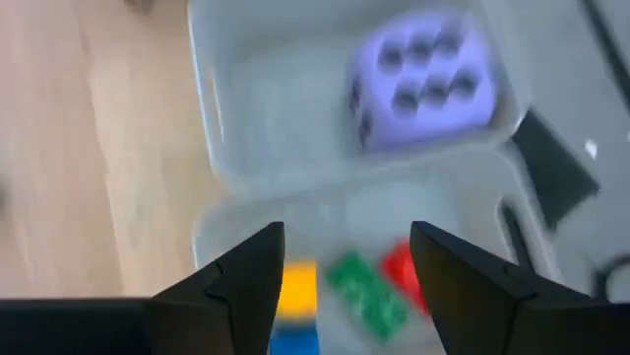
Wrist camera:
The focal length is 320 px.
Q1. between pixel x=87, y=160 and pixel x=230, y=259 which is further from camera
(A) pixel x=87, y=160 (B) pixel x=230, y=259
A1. A

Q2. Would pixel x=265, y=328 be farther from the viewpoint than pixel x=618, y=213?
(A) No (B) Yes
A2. A

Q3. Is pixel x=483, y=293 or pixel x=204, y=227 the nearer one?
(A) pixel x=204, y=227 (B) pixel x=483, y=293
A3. B

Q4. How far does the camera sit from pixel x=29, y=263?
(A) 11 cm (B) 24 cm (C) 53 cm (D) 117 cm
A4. B

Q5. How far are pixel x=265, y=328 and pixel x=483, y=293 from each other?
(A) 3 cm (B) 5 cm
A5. B

